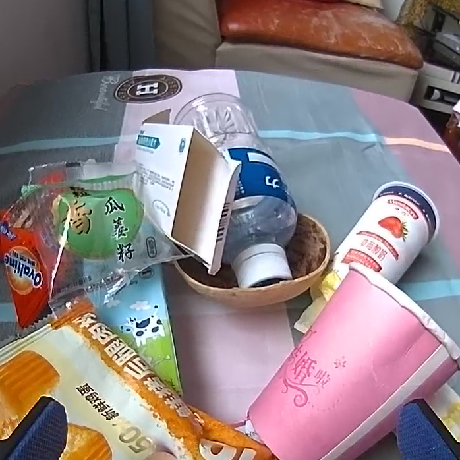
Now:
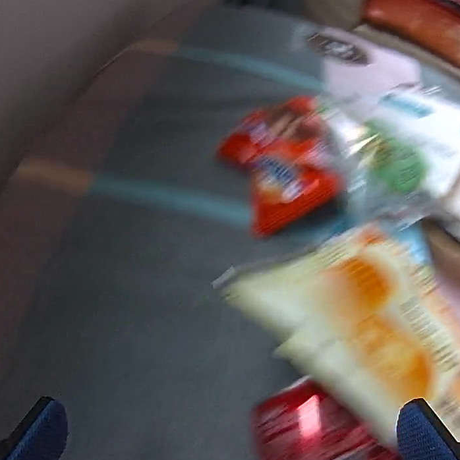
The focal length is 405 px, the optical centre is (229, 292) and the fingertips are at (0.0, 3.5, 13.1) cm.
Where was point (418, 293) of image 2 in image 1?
[107, 367]
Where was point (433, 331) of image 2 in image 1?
[120, 410]
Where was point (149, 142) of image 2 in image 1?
out of view
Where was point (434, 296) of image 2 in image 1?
[130, 365]
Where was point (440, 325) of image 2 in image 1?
[132, 399]
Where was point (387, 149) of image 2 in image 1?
[86, 211]
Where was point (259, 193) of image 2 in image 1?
[13, 290]
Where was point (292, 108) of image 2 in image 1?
[41, 189]
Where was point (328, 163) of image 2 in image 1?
[56, 241]
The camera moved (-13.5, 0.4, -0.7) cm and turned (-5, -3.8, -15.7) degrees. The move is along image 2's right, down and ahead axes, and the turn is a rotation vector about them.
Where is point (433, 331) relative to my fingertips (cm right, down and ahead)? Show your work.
Same point in image 1: (120, 410)
Lens distortion: too large to triangulate
Estimated depth ≈ 16.4 cm
Right of the camera ≈ 9.1 cm
Down from the camera ≈ 1.8 cm
From the fingertips = (right, down, depth) - fingertips = (9.1, 1.8, 16.4) - (0.0, 3.5, 13.1) = (9.1, -1.7, 3.3) cm
Between the fingers? no
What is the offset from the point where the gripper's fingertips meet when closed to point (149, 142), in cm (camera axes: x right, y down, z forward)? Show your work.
Same point in image 1: out of view, so can't triangulate
Estimated depth ≈ 28.5 cm
Right of the camera ≈ -6.0 cm
Down from the camera ≈ -11.3 cm
From the fingertips = (right, down, depth) - fingertips = (-6.0, -11.3, 28.5) - (0.0, 3.5, 13.1) = (-6.0, -14.8, 15.4) cm
Between the fingers? no
